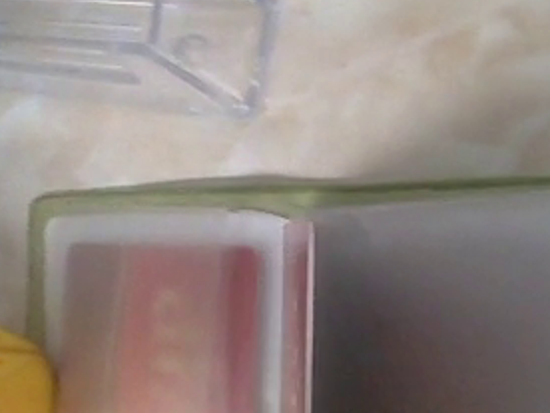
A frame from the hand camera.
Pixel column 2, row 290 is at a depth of 7.6 in.
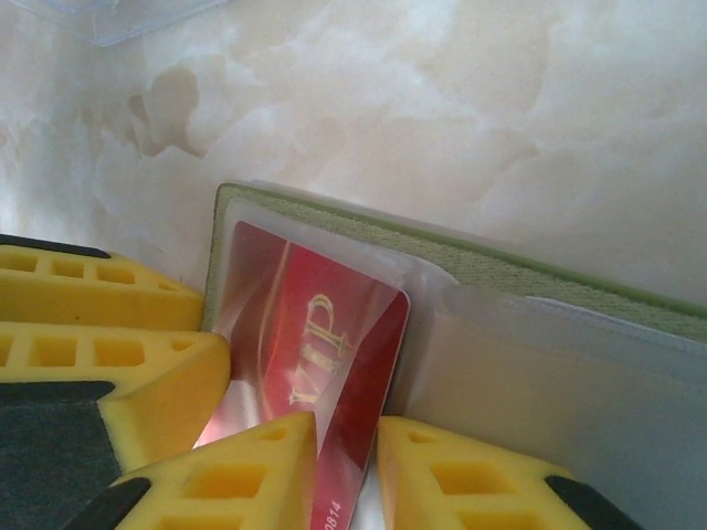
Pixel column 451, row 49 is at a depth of 3.2 in.
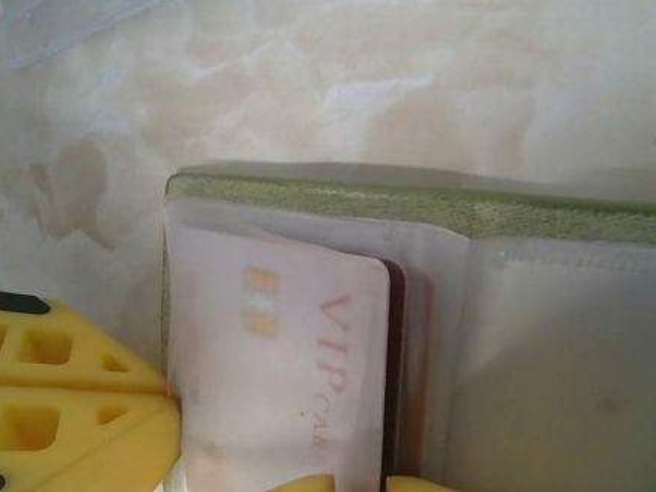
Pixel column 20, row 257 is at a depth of 7.2 in.
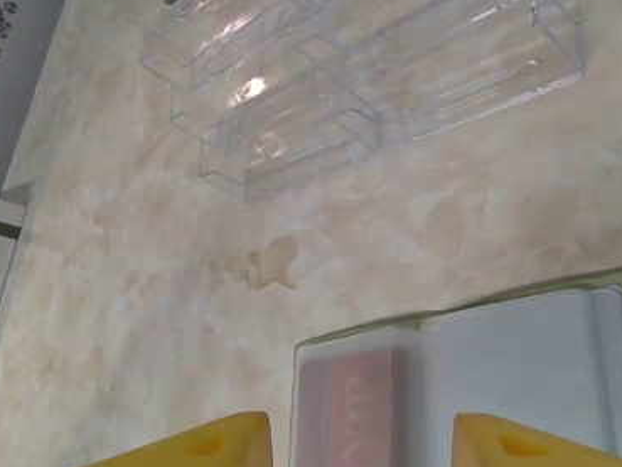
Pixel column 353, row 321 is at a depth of 11.1 in.
